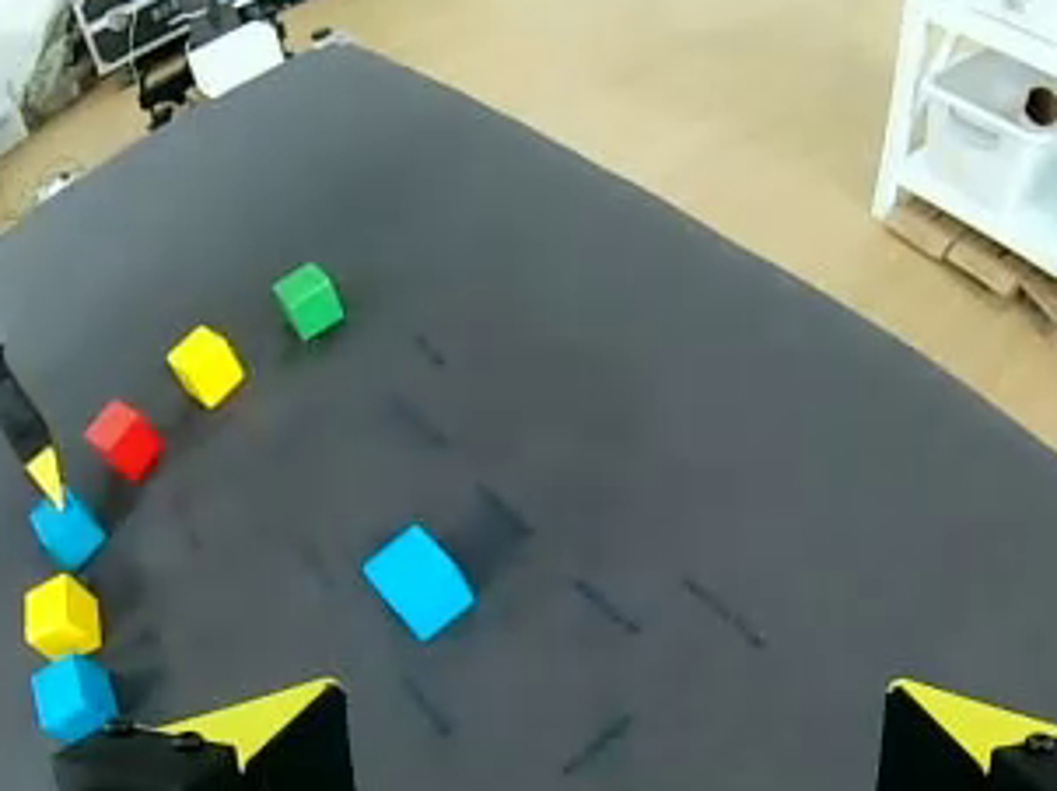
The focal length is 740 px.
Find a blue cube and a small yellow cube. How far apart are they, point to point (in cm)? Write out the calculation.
Blue cube: at (421, 582), depth ≈ 27.9 cm
Small yellow cube: at (64, 614), depth ≈ 26.6 cm
Gap across the image ≈ 19.0 cm
Depth gap = 27.9 − 26.6 = 1.3 cm
Total distance = √(gap across the image² + depth gap²) = √(19.0² + 1.3²) = 19.0 cm
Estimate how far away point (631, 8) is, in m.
2.38
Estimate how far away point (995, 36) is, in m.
1.08
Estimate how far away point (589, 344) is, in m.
0.39
